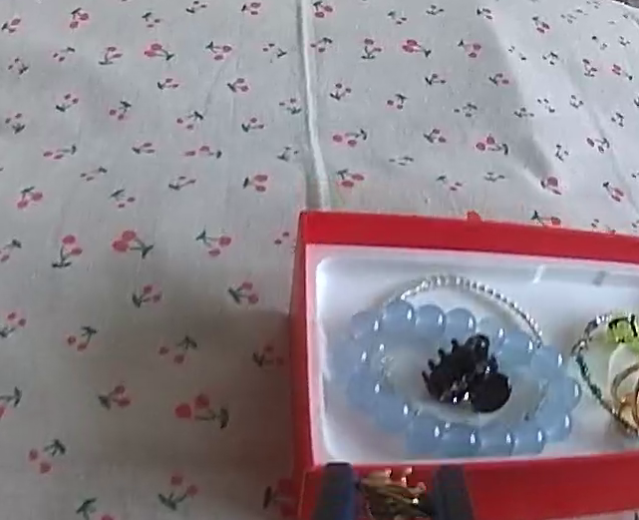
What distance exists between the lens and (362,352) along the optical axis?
0.19m

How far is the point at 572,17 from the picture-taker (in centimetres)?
41.2

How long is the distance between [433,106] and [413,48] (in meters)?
0.05

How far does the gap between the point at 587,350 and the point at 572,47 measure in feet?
0.92

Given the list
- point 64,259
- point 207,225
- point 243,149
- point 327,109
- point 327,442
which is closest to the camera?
point 327,442

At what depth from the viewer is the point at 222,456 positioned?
19.6 cm

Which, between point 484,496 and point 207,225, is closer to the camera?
point 484,496

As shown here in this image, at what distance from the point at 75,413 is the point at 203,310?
6.4 centimetres

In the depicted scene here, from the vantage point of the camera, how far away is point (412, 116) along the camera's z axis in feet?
1.11

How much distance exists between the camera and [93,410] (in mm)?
202

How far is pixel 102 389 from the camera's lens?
20.9 cm

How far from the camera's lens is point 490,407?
17.9cm

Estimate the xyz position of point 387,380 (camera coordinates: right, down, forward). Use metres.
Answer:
(0.020, 0.036, 0.181)

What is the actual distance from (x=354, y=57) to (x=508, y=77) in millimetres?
95

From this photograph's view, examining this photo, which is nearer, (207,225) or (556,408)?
(556,408)

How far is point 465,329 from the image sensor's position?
19.6 cm

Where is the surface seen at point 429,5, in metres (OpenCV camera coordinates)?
(0.070, -0.174, 0.388)

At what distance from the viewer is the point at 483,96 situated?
34.9 cm

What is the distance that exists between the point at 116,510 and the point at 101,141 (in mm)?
200

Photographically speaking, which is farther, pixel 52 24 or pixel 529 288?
pixel 52 24

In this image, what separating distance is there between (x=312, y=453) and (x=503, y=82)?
0.923ft

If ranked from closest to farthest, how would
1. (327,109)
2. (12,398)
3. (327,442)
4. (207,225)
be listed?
(327,442)
(12,398)
(207,225)
(327,109)

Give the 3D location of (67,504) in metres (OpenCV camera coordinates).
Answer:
(-0.084, 0.076, 0.175)
